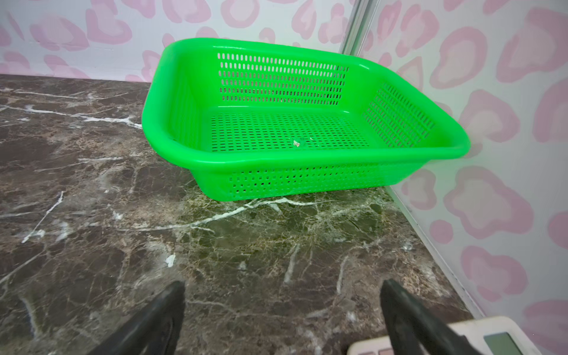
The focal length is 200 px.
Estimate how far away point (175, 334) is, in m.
0.086
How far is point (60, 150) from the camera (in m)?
0.249
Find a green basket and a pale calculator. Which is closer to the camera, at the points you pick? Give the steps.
Green basket: pixel (307, 181), depth ≈ 22.8 cm
Pale calculator: pixel (479, 331), depth ≈ 16.6 cm
Comparison: 16.6 < 22.8
Answer: pale calculator
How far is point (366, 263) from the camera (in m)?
0.222
